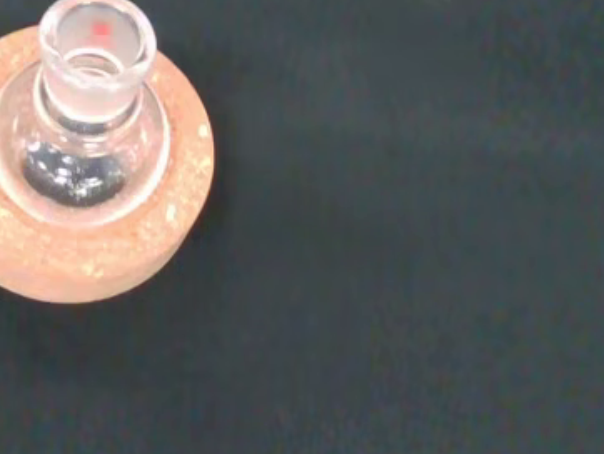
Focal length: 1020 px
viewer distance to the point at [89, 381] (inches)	11.6
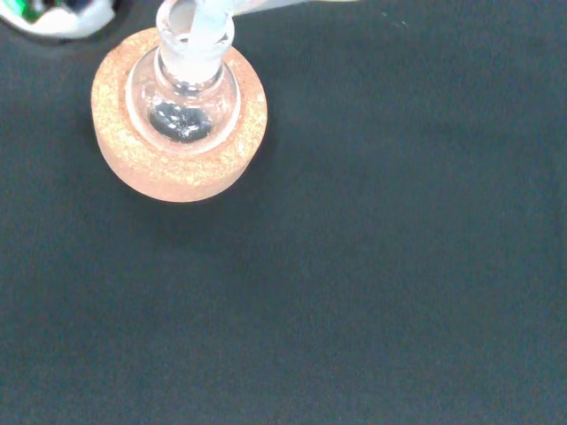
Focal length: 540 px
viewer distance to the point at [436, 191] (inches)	11.9
